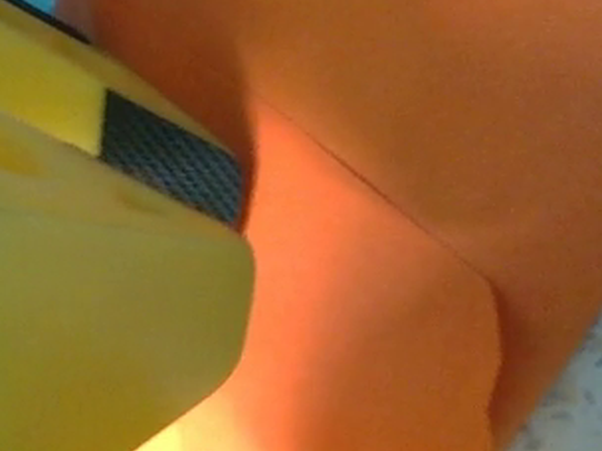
The camera is separated from pixel (367, 66) by 3.7 in.
From the viewpoint of this photo, pixel (591, 238) is 3.3 in away.
The distance between the lens and pixel (428, 20) is 3.5 in.
